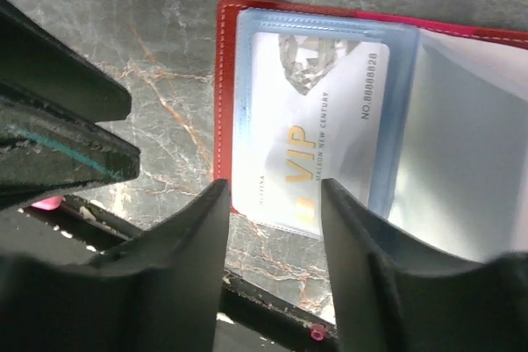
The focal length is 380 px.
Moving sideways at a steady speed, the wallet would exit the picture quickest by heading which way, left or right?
right
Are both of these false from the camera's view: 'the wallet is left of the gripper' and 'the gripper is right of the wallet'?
yes
